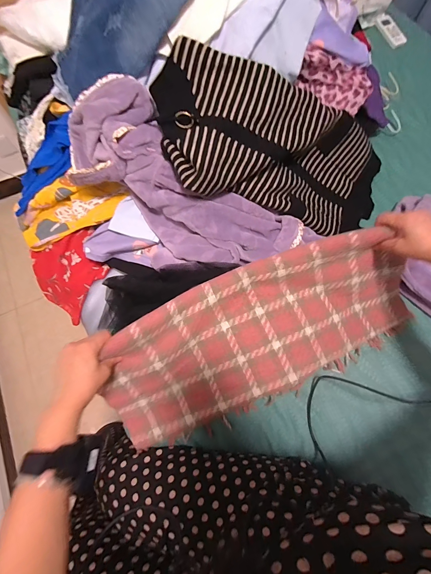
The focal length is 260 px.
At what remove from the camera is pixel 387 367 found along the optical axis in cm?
53.3

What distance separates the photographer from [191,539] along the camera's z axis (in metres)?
0.418

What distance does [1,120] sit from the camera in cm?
108.7

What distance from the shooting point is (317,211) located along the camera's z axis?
600 mm

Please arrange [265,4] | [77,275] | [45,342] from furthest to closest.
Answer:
[45,342] > [77,275] > [265,4]

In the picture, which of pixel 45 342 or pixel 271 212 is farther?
pixel 45 342

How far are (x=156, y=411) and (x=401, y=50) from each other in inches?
52.97

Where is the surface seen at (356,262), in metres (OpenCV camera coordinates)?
(0.267, -0.047, 0.486)

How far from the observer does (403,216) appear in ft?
1.343

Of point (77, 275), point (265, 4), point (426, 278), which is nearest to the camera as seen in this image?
point (265, 4)

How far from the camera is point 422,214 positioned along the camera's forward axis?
0.401m

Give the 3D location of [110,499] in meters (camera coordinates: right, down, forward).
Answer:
(-0.189, 0.384, 0.462)

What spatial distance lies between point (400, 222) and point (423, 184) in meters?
0.421

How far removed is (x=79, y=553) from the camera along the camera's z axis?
18.18 inches

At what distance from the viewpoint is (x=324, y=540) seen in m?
0.228

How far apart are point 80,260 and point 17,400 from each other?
83.3 centimetres

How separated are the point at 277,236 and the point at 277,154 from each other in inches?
6.32

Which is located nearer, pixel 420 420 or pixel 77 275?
pixel 420 420

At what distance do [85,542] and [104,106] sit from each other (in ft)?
2.682

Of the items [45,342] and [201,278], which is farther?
[45,342]

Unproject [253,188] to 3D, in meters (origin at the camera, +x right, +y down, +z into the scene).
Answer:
(0.080, -0.208, 0.541)

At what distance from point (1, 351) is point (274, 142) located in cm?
130.3

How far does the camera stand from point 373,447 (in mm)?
507
